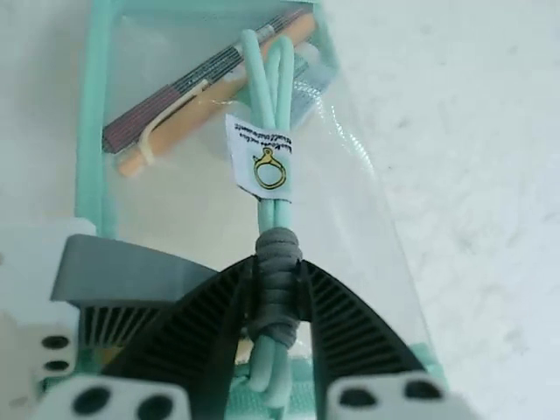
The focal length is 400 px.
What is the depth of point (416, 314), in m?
0.29
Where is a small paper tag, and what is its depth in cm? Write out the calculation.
Location: (261, 152)
Edges: (257, 196), (259, 128)
Span in pixels = √((259 - 257)² + (196 - 128)²) = 68 px
True span ≈ 2.8 cm
Depth = focal length × true span / span in pixels = 400 × 2.8 / 68 = 16.5 cm
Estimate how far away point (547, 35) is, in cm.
26.6
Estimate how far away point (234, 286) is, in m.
0.12
